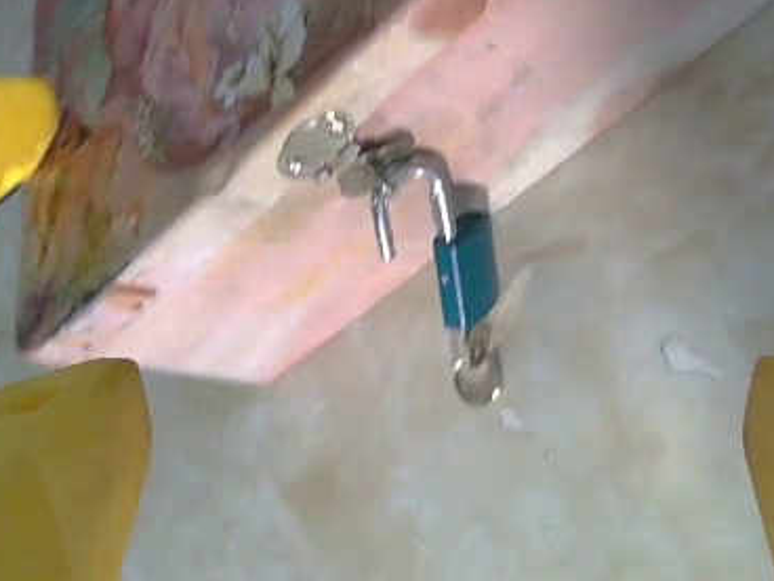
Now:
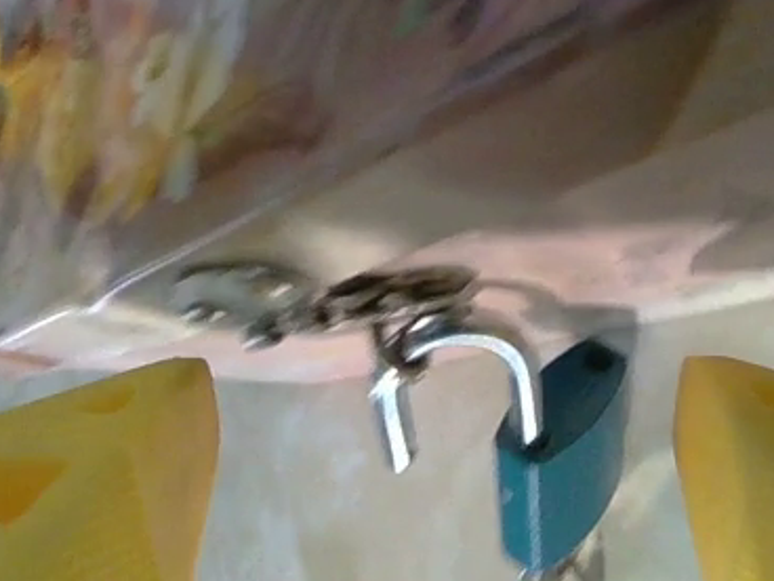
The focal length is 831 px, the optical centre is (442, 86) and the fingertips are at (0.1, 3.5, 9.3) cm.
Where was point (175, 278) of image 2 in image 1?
[285, 141]
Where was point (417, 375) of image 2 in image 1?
[393, 193]
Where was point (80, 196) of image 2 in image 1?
[189, 158]
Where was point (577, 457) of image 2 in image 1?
[479, 245]
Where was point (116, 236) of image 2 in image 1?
[237, 145]
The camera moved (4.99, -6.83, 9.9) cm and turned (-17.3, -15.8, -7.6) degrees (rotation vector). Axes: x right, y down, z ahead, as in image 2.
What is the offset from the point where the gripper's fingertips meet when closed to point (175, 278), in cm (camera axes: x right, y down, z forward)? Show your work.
Same point in image 1: (285, 141)
Lens distortion: small
Without the rotation = (285, 141) rotated by (17.3, 15.8, 7.6) degrees = (527, -120)
Shift in y = -120 - 278 = -398 px
Pixels from centre = -120 - 86 = -206 px
Depth = (focal length * move down - pixels from centre * move ahead) / shift = (831 * (-6.83) - (-206) * 9.9) / (-398) = (-5675.73 - (-2039.4)) / (-398) = -3636.33 / (-398) = 9.1 cm
Right of the camera = (x - centre x) * depth / focal length = (175 - 442) * 9.1 / 831 = -2.9 cm
Down from the camera = (y - centre y) * depth / focal length = (278 - 86) * 9.1 / 831 = 2.1 cm
Offset = (right, down, depth) - fingertips = (-2.9, 2.1, 9.1) - (0.1, 3.5, 9.3) = (-3.0, -1.4, -0.2) cm
Is that point where the fingertips would close? maybe
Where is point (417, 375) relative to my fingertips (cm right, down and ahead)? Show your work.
Same point in image 1: (393, 193)
Lens distortion: small
Without the rotation = (393, 193) rotated by (17.3, 15.8, 7.6) degrees = (630, -53)
Shift in y = -53 - 375 = -428 px
Pixels from centre = -53 - 86 = -139 px
Depth = (focal length * move down - pixels from centre * move ahead) / shift = (831 * (-6.83) - (-139) * 9.9) / (-428) = (-5675.73 - (-1376.1)) / (-428) = -4299.63 / (-428) = 10.0 cm
Right of the camera = (x - centre x) * depth / focal length = (417 - 442) * 10.0 / 831 = -0.3 cm
Down from the camera = (y - centre y) * depth / focal length = (375 - 86) * 10.0 / 831 = 3.5 cm
Offset = (right, down, depth) - fingertips = (-0.3, 3.5, 10.0) - (0.1, 3.5, 9.3) = (-0.4, 0.0, 0.7) cm
Is that point where the fingertips would close? maybe
